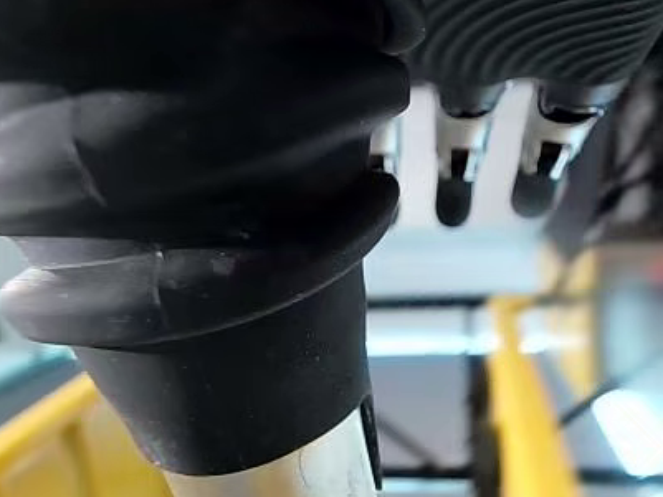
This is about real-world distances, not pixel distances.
* **the spot at pixel [443, 73] / the spot at pixel [243, 451] distance:** 7.7 cm
* **depth to the spot at pixel [283, 375]:** 7.6 cm
* **direct distance the spot at pixel [371, 185]–the spot at pixel [333, 154]:** 1.0 cm
* **distance camera to the spot at pixel [313, 190]:** 6.6 cm
* **camera depth of the spot at pixel [333, 154]:** 6.5 cm
* **range to the spot at pixel [243, 451]:** 8.0 cm
* **the spot at pixel [438, 30] range from camera:** 8.1 cm
